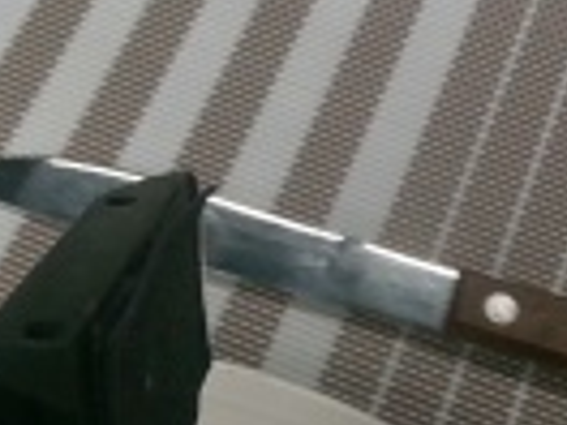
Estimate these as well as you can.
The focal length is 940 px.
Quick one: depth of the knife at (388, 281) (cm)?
approximately 18.6 cm

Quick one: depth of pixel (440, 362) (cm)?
approximately 18.0 cm

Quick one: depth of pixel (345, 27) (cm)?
approximately 20.8 cm

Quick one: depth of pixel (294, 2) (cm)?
approximately 21.1 cm

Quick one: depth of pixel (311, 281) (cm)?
approximately 18.7 cm

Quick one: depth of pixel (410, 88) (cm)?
approximately 20.2 cm

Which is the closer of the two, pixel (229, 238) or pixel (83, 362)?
pixel (83, 362)

